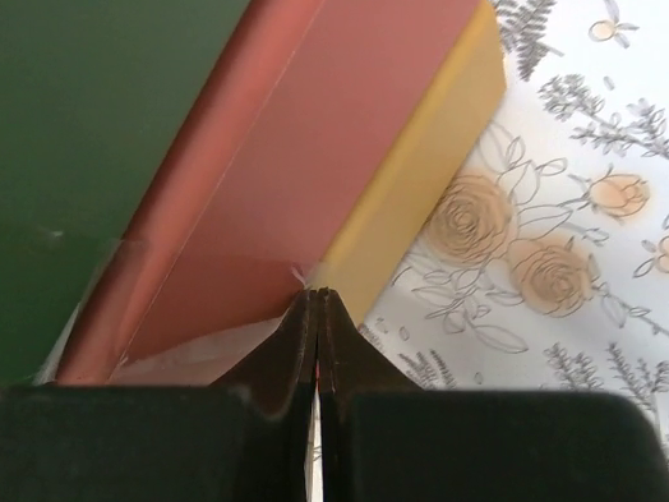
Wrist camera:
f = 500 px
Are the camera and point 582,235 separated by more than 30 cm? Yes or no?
No
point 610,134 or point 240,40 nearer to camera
point 240,40
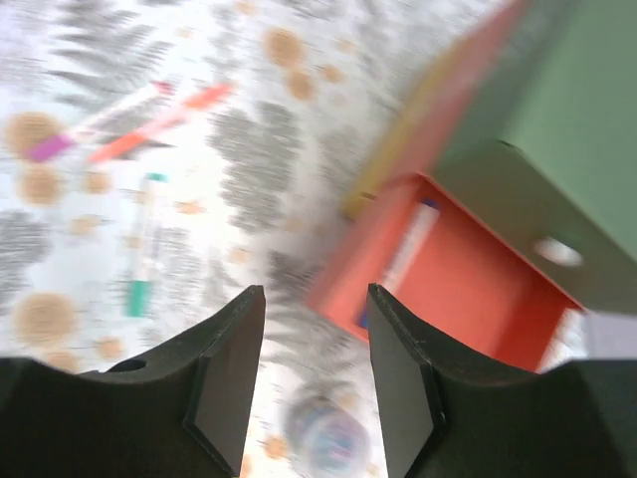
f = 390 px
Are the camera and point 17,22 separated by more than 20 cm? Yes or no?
Yes
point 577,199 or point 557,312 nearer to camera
point 577,199
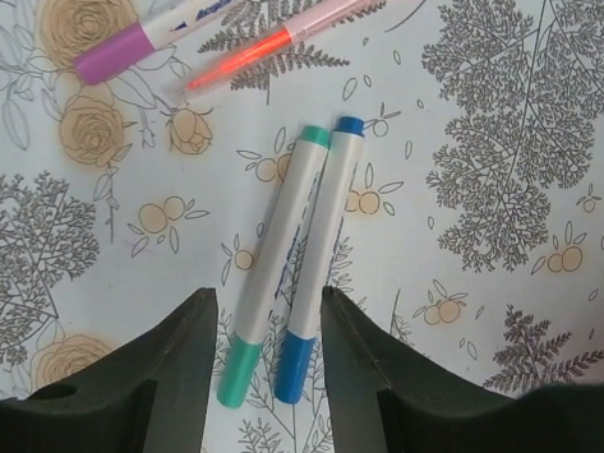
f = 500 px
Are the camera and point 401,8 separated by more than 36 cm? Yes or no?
No
